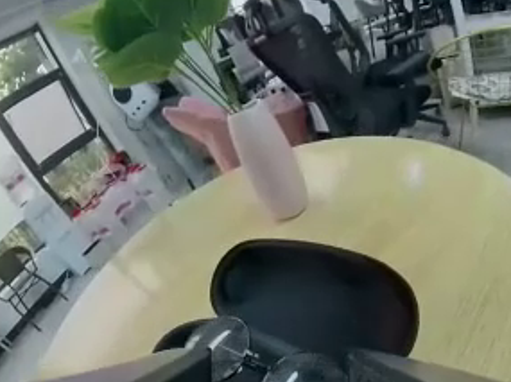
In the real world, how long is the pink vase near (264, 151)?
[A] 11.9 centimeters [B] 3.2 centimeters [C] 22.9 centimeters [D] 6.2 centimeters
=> A
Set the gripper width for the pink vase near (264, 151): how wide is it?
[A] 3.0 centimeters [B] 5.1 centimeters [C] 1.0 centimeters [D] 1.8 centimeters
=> B
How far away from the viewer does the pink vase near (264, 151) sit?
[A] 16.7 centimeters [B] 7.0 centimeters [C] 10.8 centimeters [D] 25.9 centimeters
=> D
